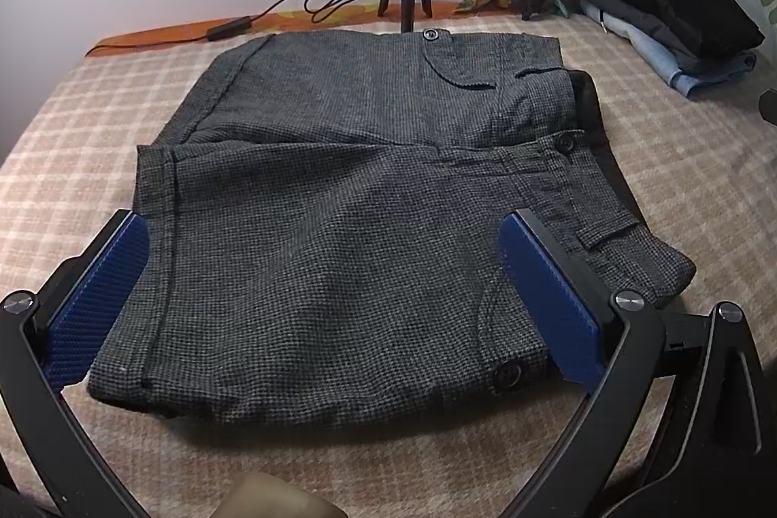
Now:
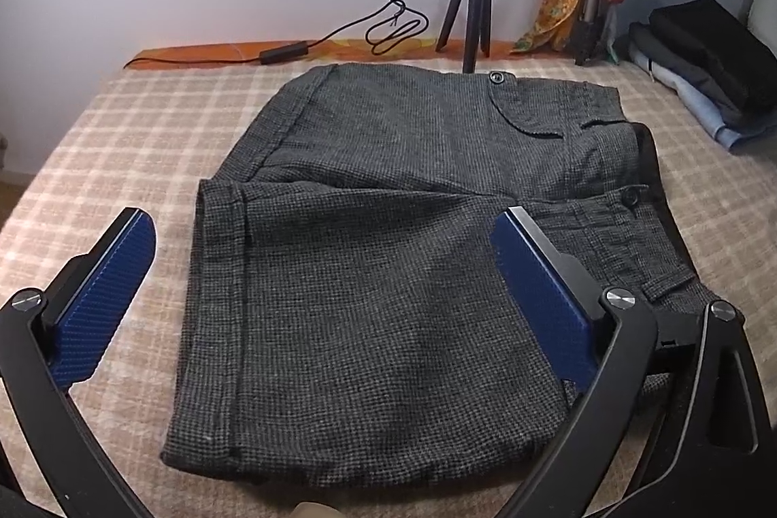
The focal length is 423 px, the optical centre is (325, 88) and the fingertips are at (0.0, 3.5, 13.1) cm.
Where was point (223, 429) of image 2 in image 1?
[138, 362]
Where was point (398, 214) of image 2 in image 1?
[315, 166]
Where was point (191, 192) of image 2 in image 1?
[134, 161]
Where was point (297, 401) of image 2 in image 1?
[212, 341]
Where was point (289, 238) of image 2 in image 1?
[214, 193]
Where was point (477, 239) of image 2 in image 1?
[394, 186]
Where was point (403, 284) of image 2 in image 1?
[316, 230]
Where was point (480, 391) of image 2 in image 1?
[388, 335]
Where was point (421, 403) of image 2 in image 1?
[327, 344]
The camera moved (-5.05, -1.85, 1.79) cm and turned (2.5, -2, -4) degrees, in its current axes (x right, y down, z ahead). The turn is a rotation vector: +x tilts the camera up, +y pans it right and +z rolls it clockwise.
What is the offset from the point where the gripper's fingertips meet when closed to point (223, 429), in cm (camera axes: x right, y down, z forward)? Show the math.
In image 1: (138, 362)
Lens distortion: too large to triangulate
Depth by eye ≈ 14.1 cm
Right of the camera ≈ -4.7 cm
Down from the camera ≈ 15.5 cm
From the fingertips = (right, down, depth) - fingertips = (-4.7, 15.5, 14.1) - (0.0, 3.5, 13.1) = (-4.7, 12.0, 1.0) cm
Between the fingers? no
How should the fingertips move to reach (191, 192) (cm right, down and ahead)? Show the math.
In image 1: (134, 161)
Lens distortion: too large to triangulate
Depth by eye ≈ 33.5 cm
Right of the camera ≈ -11.3 cm
Down from the camera ≈ 8.8 cm
From the fingertips = (right, down, depth) - fingertips = (-11.3, 8.8, 33.5) - (0.0, 3.5, 13.1) = (-11.3, 5.3, 20.4) cm
Between the fingers? no
